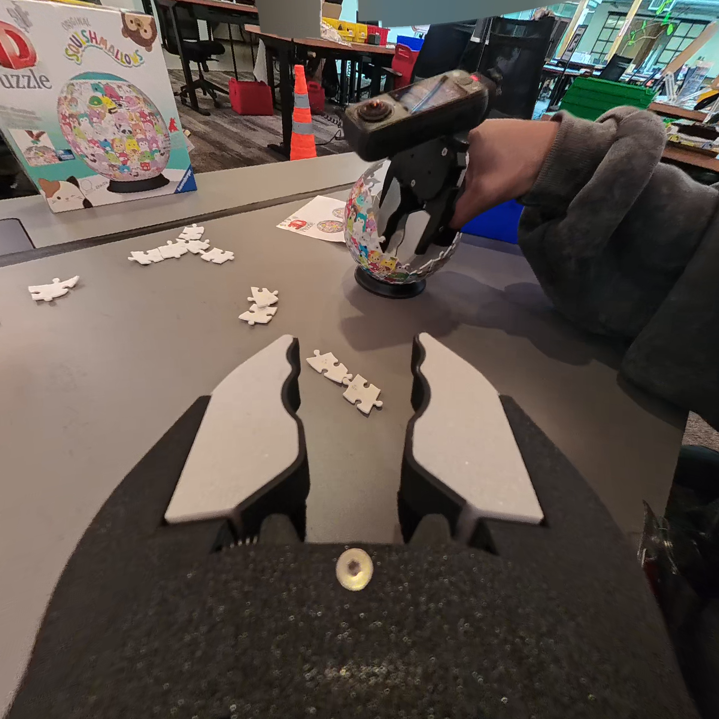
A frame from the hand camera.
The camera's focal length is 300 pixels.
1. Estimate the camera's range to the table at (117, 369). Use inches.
10 in, roughly.
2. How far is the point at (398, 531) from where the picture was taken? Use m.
Close to 0.19 m.
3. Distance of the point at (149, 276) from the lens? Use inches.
Roughly 13 in from the viewpoint.
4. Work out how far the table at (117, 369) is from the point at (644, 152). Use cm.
Roughly 45 cm.
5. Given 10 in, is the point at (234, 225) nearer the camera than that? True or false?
false
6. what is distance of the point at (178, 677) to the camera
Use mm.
Approximately 39 mm.
